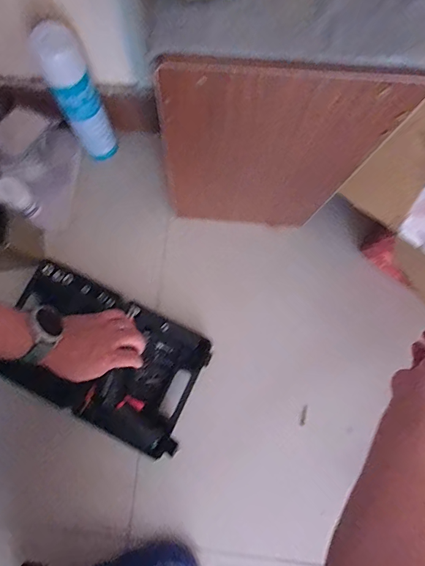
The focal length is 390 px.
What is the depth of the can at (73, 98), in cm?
62.8
